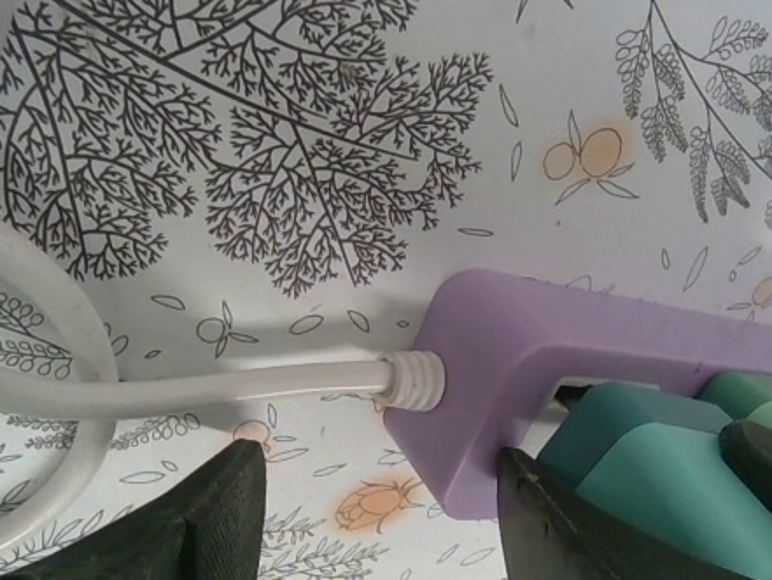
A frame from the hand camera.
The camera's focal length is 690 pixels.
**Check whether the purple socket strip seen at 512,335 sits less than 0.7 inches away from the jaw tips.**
no

